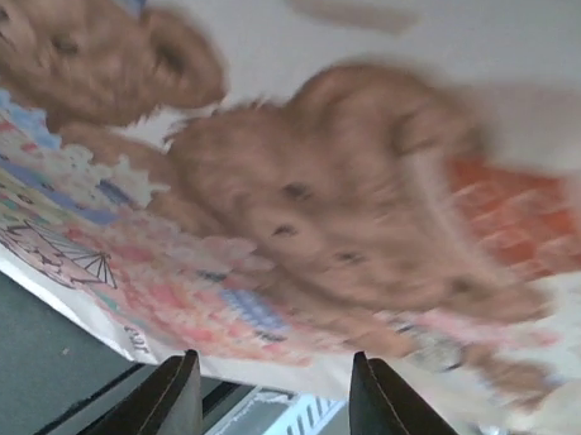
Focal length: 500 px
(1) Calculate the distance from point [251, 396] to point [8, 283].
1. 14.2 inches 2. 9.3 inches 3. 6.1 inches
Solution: 3.
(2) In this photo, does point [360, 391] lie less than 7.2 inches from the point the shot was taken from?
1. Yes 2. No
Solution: 1.
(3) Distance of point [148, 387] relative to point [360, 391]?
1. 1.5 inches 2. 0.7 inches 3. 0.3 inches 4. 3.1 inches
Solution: 1.
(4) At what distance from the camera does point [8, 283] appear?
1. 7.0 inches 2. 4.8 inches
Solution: 1.
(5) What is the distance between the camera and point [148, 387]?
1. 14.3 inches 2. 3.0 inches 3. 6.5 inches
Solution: 2.
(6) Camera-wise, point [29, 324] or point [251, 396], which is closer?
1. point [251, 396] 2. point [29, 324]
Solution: 2.
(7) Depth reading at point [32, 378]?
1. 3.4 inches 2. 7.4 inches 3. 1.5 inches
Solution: 2.
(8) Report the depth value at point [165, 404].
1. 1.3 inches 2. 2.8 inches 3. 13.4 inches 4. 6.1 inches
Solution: 2.
